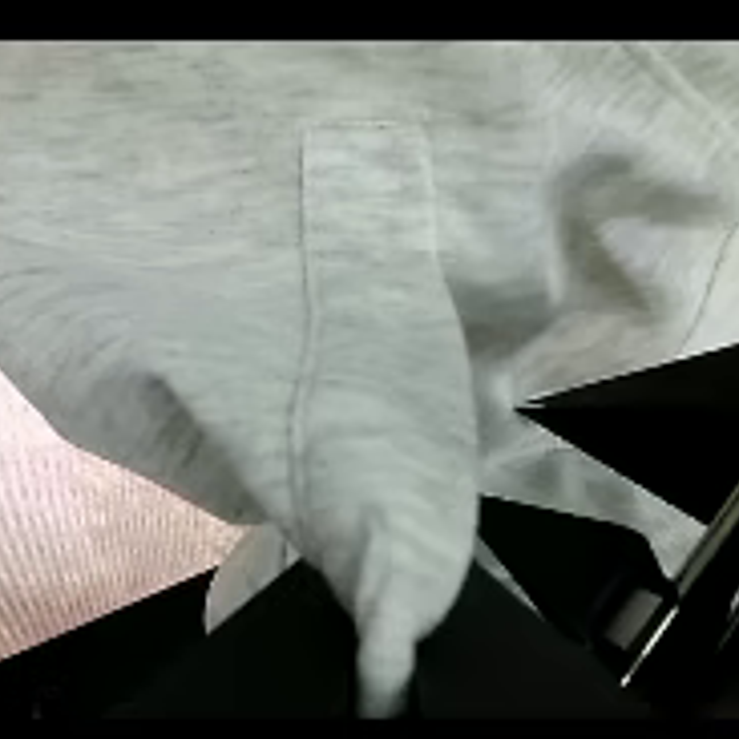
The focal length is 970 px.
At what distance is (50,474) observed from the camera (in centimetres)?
27.2

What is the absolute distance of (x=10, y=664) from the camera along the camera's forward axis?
286mm

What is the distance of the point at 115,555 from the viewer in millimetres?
285

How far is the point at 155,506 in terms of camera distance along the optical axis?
0.933 ft

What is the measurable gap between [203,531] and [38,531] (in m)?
0.048

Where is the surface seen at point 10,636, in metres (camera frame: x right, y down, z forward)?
(-0.106, 0.079, 0.284)

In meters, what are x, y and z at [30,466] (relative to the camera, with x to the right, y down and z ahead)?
(-0.095, 0.027, 0.270)

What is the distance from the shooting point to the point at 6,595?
0.280 meters

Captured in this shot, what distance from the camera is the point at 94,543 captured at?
0.282m

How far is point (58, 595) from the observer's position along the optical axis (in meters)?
0.284

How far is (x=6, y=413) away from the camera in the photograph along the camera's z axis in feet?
0.866

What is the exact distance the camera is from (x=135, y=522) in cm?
28.4

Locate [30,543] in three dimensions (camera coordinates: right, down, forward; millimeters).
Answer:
(-97, 50, 277)
